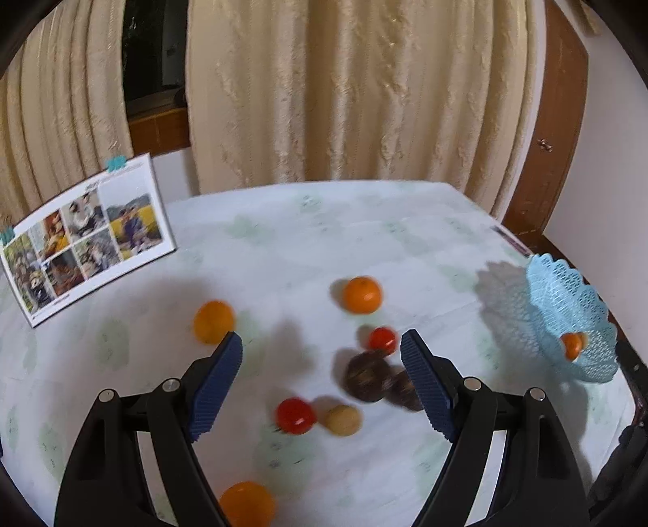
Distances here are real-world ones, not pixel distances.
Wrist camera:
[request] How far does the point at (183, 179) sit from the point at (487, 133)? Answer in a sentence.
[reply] The distance from the point at (487, 133) to the point at (183, 179) is 1.036 m.
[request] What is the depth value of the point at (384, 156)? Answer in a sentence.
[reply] From the lens, the point at (384, 156) is about 0.612 m away.
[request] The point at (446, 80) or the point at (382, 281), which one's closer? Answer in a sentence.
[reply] Checking the point at (382, 281) against the point at (446, 80), the one with less depth is the point at (382, 281).
